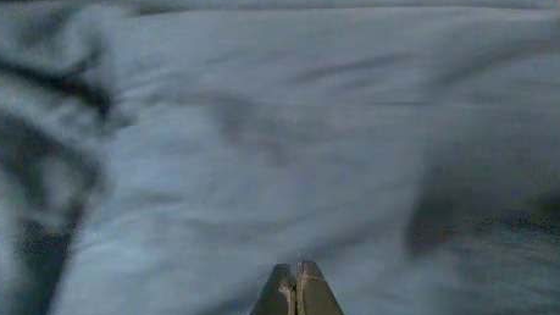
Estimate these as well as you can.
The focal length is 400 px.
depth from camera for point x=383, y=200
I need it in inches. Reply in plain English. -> Looking through the camera, point x=383, y=200 is about 7.6 inches away.
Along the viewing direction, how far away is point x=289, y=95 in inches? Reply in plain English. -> The scene depth at point x=289, y=95 is 8.5 inches.
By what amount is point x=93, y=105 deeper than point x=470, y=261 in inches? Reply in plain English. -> The depth of point x=93, y=105 minus the depth of point x=470, y=261 comes out to 2.8 inches.
